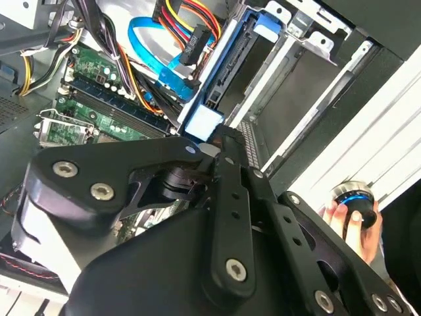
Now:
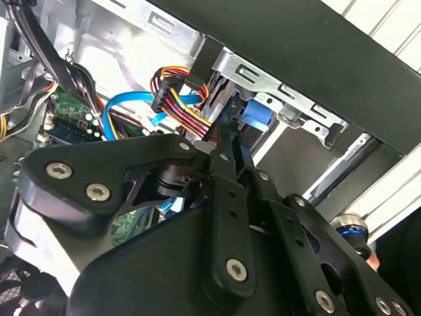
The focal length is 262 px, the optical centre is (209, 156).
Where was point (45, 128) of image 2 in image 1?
[66, 79]
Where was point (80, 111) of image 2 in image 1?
[99, 66]
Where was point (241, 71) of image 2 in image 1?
out of view
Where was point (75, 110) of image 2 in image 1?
[94, 66]
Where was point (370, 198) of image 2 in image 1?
[376, 164]
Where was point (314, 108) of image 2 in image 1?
[320, 12]
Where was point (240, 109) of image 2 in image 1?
[252, 23]
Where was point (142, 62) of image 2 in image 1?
hidden
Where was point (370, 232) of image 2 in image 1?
[376, 200]
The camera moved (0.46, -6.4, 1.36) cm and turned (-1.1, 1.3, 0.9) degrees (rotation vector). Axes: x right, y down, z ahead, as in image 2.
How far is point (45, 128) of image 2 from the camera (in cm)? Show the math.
Same point in image 1: (66, 79)
Lens distortion: small
Without the rotation = (66, 79) rotated by (1.1, -1.3, -0.9) degrees = (56, 75)
Parallax in y = 75 − 128 = -53 px
Pixels from centre = 75 − 156 = -81 px
Depth = (focal length × move down − pixels from centre × move ahead) ÷ parallax = (262 × (-6.4) − (-81) × 1.36) ÷ (-53) = (-1676.8 − (-110.16)) ÷ (-53) = -1566.64 ÷ (-53) = 29.6 cm
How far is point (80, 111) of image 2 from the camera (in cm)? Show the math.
Same point in image 1: (99, 66)
Lens distortion: small
Without the rotation = (99, 66) rotated by (1.1, -1.3, -0.9) degrees = (90, 61)
Parallax in y = 61 − 111 = -50 px
Pixels from centre = 61 − 156 = -95 px
Depth = (focal length × move down − pixels from centre × move ahead) ÷ parallax = (262 × (-6.4) − (-95) × 1.36) ÷ (-50) = (-1676.8 − (-129.2)) ÷ (-50) = -1547.6 ÷ (-50) = 31.0 cm
